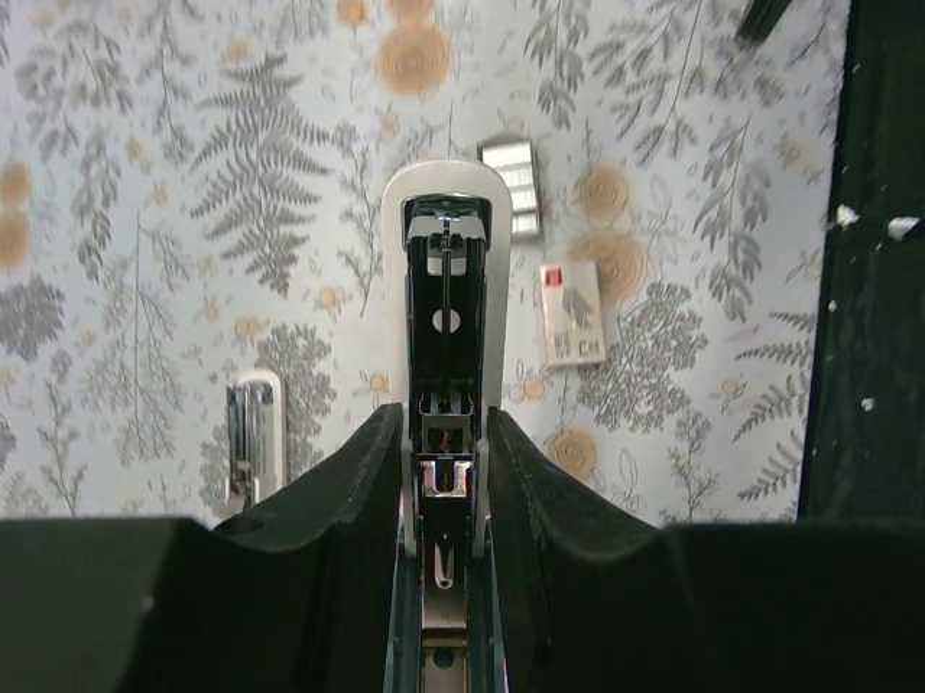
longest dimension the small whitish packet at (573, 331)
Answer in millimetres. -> 54 mm
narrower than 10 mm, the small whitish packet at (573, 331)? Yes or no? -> no
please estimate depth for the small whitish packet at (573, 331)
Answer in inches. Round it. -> 12 in
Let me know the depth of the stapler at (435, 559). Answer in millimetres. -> 136 mm
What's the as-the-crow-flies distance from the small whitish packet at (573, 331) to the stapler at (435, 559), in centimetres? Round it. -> 18 cm
